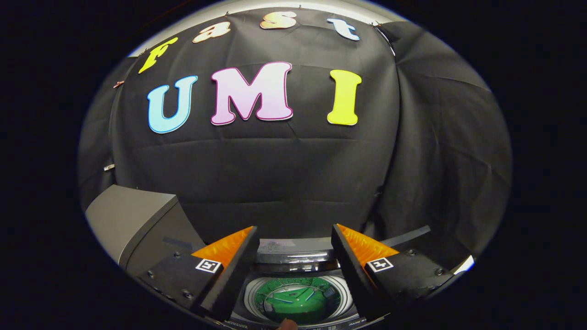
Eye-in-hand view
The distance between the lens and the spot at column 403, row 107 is 559 millimeters.
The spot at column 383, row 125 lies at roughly 628 millimeters from the camera.
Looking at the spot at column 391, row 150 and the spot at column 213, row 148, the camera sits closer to the spot at column 213, row 148.
